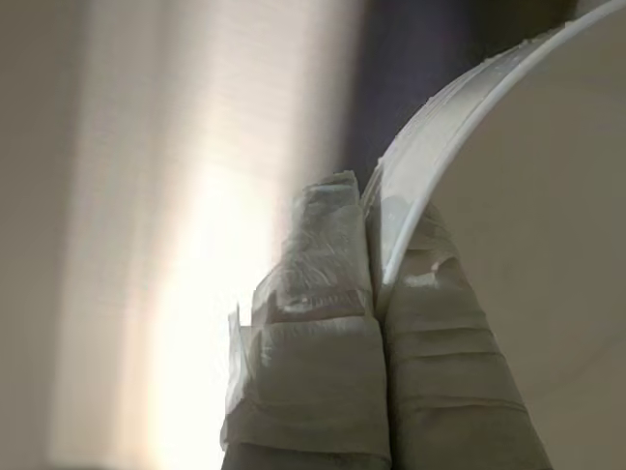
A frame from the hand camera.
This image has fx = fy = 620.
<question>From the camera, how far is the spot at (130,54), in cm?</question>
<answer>I'd estimate 43.4 cm.</answer>
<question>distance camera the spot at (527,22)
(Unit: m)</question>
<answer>Its depth is about 0.405 m.</answer>
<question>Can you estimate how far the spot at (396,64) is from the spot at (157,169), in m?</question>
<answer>approx 0.198 m</answer>
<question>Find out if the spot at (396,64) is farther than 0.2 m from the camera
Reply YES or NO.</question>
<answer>YES</answer>
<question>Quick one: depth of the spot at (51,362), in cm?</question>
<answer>49.0 cm, roughly.</answer>
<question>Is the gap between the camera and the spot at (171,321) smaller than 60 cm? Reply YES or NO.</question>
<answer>YES</answer>
